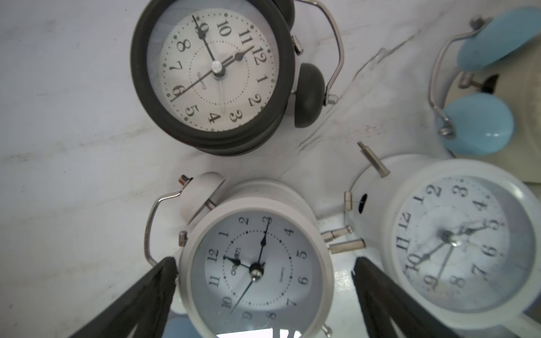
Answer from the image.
The sideways and vertical offset from the gripper's axis to the alarm clock at x=213, y=58 is three centimetres left and nine centimetres up.
The fingertips would draw level with the alarm clock at x=213, y=58 after a forward move of five centimetres.
